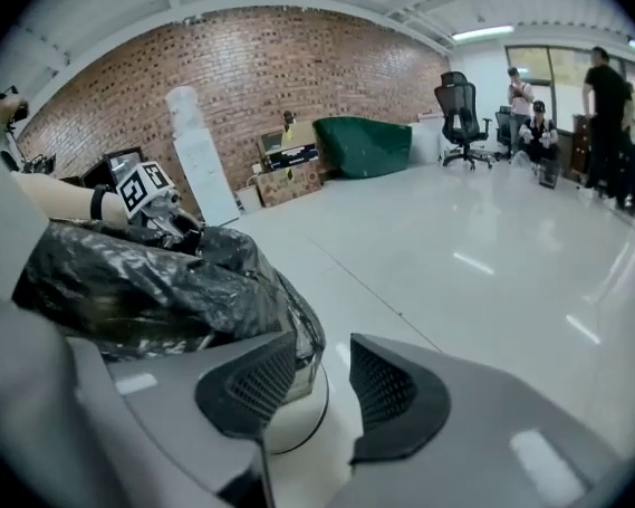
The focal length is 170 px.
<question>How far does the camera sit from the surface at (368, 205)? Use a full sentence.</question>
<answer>The range from the camera to the surface at (368, 205) is 3.3 ft.</answer>
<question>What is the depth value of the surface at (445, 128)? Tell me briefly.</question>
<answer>The scene depth at the surface at (445, 128) is 4.8 ft.</answer>
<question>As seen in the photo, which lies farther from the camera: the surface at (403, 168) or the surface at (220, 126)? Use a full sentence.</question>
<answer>Of the surface at (403, 168) and the surface at (220, 126), the one with the larger depth is the surface at (403, 168).</answer>
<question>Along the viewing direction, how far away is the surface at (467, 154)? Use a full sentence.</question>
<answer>The camera is separated from the surface at (467, 154) by 4.9 ft.</answer>
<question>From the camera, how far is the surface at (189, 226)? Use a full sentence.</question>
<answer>Seen from the camera, the surface at (189, 226) lies at a depth of 0.9 ft.</answer>
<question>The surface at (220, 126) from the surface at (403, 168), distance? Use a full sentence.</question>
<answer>The distance separating the surface at (220, 126) and the surface at (403, 168) is roughly 7.0 ft.</answer>
